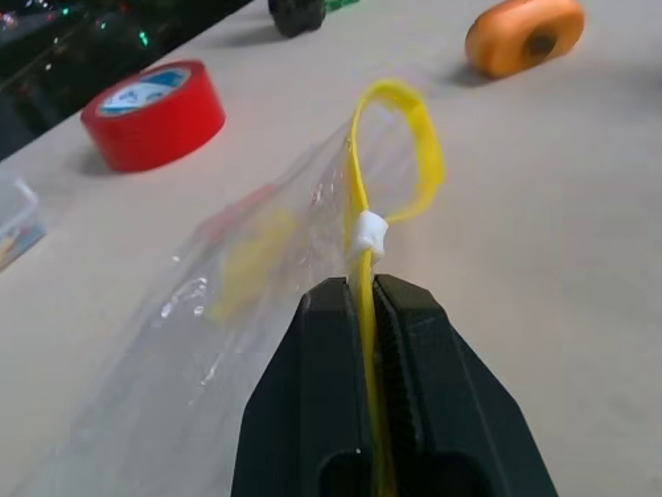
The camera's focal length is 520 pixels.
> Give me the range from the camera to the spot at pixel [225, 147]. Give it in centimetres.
Approximately 38.8 cm
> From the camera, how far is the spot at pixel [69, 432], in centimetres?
Approximately 20.3 cm
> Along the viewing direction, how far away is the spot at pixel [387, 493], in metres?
Approximately 0.070 m
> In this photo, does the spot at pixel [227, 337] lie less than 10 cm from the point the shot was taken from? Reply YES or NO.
NO
